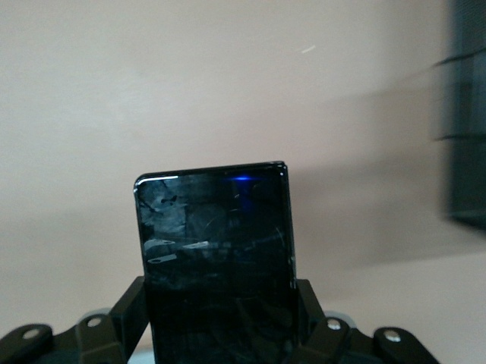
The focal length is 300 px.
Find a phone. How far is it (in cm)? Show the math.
Pixel: (215, 225)
Edge pixels: (145, 274), (294, 261)
Span in pixels = sqrt((294 - 145)^2 + (274 - 261)^2) = 150 px
Physical span: about 7.3 cm
Depth = focal length * physical span / span in pixels = 300 * 7.3 / 150 = 14.6 cm
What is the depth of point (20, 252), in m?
0.353
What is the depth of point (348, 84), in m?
0.340
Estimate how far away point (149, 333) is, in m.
0.374
